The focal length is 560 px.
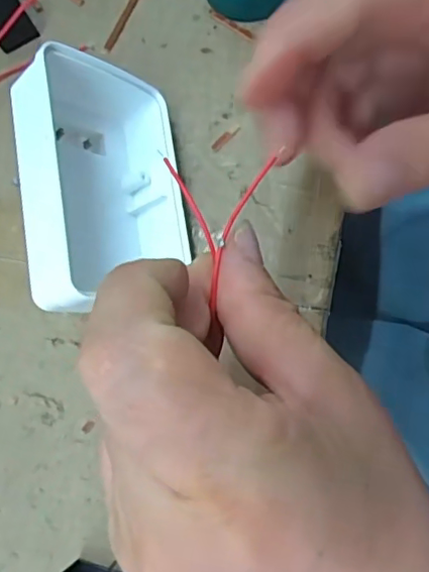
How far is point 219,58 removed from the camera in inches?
9.73

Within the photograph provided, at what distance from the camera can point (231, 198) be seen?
23.2 centimetres

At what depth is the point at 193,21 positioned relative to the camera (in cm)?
25.1

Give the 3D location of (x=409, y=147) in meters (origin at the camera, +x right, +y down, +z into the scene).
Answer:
(0.052, -0.037, 0.146)

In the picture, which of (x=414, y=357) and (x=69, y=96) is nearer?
(x=69, y=96)

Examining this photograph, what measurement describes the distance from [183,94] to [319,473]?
0.186 m

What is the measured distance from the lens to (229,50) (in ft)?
0.812

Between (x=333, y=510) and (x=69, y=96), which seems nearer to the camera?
(x=333, y=510)

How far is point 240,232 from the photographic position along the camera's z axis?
153 mm

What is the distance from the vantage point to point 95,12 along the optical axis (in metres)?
0.256

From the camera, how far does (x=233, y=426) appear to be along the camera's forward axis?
98 millimetres

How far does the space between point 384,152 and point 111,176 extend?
118mm

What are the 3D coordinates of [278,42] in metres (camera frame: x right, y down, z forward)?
(0.016, -0.060, 0.140)

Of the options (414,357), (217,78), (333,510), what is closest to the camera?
(333,510)

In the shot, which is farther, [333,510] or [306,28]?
[306,28]

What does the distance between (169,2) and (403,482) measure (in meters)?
0.225

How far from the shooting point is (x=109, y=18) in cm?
25.4

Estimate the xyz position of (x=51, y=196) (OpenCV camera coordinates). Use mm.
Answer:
(-50, -28, 180)

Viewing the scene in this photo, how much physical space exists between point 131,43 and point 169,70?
2.1 centimetres

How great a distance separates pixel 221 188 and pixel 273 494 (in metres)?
0.157

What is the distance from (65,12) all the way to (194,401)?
0.727ft

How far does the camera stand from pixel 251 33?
9.78 inches

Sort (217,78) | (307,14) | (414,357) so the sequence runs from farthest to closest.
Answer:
(414,357), (217,78), (307,14)
